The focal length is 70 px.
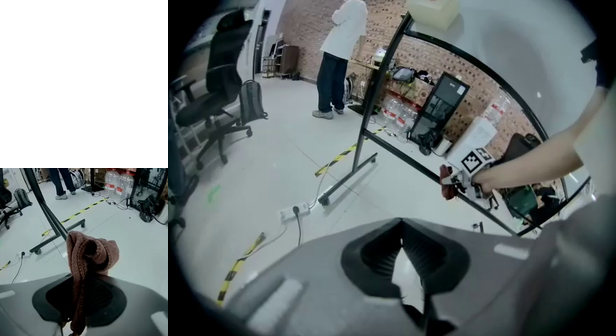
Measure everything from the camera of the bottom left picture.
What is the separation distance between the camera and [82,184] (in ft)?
4.382

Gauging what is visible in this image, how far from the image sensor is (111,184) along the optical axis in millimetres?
733

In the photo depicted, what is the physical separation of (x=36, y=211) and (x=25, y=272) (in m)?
0.992

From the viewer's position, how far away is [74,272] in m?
0.098

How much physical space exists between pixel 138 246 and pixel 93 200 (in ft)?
2.971

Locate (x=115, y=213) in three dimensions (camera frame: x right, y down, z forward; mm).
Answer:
(405, -468, 757)

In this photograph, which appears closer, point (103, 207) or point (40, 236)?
point (40, 236)

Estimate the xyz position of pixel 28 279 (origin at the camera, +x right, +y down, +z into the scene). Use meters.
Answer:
(-0.438, 0.243, 0.480)

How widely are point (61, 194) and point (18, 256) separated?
1154 millimetres

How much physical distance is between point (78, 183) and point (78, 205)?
99.6cm

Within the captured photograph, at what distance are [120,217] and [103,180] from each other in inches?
48.57

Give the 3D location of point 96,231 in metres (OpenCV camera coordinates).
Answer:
(0.117, -0.188, 0.647)

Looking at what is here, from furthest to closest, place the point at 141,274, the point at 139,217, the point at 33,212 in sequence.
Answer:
1. the point at 33,212
2. the point at 139,217
3. the point at 141,274

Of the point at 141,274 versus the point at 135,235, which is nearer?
the point at 141,274

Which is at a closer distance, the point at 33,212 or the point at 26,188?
the point at 33,212

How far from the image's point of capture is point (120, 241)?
58.5 cm

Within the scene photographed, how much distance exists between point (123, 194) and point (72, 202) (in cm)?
78.5

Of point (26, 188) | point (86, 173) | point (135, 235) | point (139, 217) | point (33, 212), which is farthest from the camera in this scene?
point (26, 188)

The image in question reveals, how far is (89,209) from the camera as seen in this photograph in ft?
2.683

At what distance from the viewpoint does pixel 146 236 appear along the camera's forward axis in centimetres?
59.0

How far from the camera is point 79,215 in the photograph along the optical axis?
2.515 ft

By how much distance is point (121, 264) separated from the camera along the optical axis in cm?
50.3

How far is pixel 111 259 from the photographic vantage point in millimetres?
101
